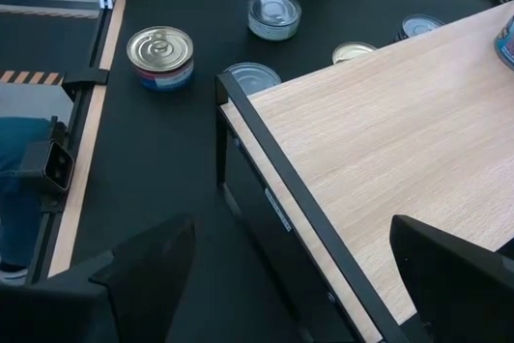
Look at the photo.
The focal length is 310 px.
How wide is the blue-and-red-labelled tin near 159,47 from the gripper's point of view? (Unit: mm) about 79 millimeters
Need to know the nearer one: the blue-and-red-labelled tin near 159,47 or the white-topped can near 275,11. the blue-and-red-labelled tin
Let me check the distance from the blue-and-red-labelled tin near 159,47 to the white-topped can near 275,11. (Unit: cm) about 19.6 centimeters
